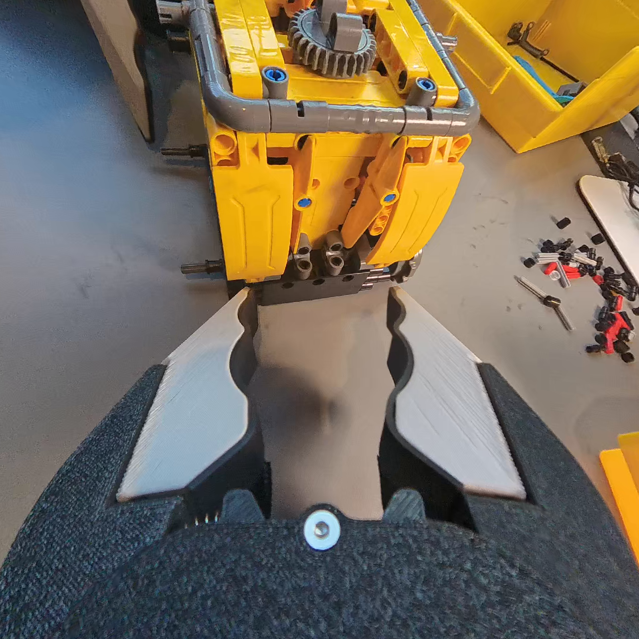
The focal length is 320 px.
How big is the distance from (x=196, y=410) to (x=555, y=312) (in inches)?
10.40

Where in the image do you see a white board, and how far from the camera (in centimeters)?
(624,236), 30.8 centimeters

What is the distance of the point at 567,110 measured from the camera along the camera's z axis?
26.8cm

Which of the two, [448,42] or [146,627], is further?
[448,42]

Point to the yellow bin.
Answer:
(462,40)

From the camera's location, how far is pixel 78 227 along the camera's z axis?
0.165m

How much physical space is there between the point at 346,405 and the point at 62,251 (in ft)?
0.515

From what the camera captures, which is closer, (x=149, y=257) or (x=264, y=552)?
(x=264, y=552)

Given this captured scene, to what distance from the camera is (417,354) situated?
94 millimetres

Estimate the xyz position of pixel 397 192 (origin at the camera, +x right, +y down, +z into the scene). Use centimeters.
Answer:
(2.8, -4.5, 11.4)

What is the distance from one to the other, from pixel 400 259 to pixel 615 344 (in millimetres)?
213

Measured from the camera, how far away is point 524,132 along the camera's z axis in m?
0.302

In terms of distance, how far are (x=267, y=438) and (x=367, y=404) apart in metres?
0.054

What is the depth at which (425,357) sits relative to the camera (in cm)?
9.3

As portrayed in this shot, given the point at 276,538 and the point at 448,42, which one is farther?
the point at 448,42

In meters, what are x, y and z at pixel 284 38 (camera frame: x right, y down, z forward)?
(-0.011, -0.092, 0.107)

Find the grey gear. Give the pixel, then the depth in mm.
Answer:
(330, 46), 96 mm

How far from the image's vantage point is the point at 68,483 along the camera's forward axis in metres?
0.062

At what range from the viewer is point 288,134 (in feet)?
0.316

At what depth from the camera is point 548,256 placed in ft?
0.856
